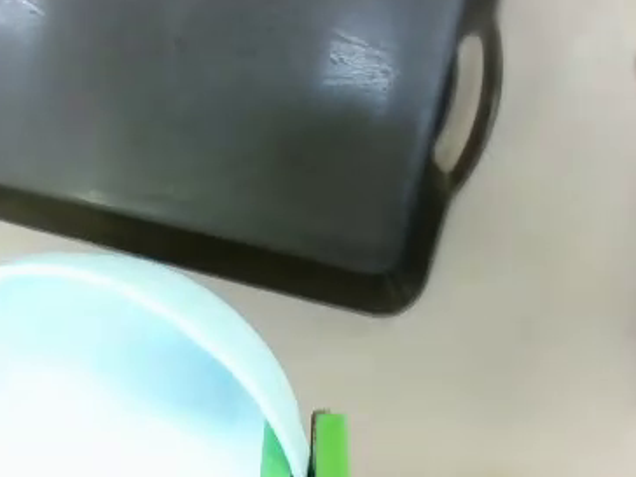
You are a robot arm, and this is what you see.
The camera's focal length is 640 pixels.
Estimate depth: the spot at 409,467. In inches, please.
It's about 18.3 in away.
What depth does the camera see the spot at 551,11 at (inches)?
Around 13.4 in.
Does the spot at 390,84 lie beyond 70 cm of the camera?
nope
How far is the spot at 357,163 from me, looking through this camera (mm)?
I'd say 401 mm.
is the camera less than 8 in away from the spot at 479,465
nope
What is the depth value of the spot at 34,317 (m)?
Approximately 0.158 m.
